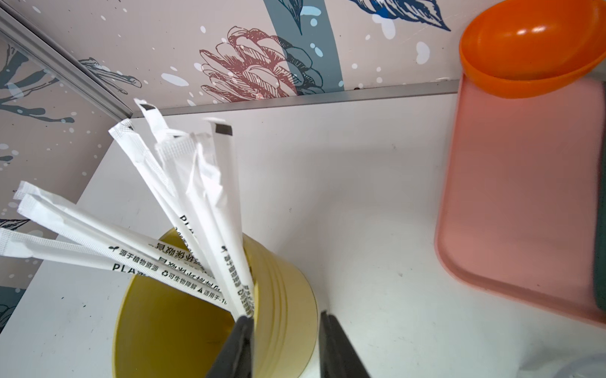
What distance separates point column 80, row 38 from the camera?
Somewhere near 0.488 m.
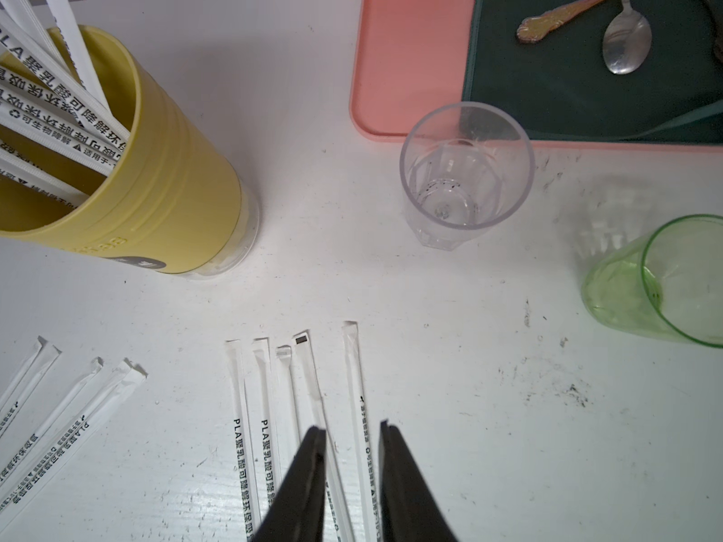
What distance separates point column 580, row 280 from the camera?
Somewhere near 0.266 m.
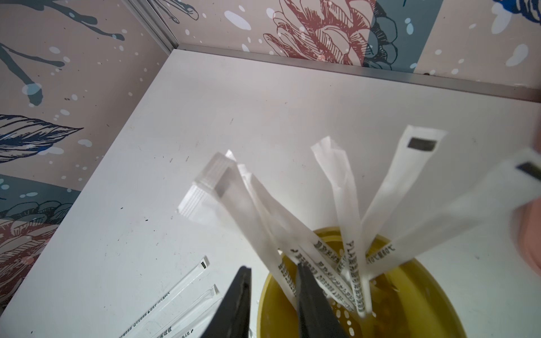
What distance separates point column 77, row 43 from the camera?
Somewhere near 0.419 m.
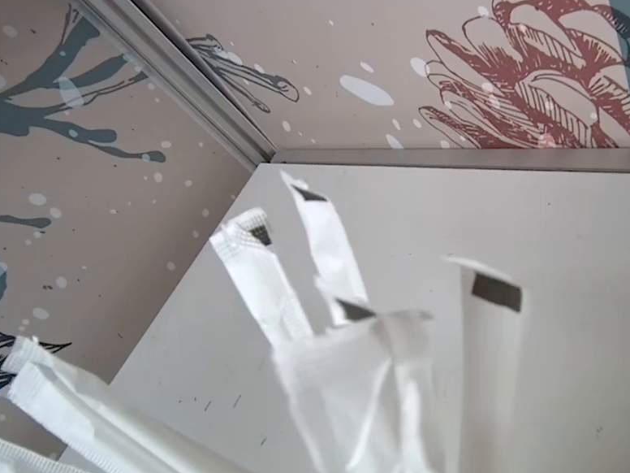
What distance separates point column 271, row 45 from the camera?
Somewhere near 0.634 m.
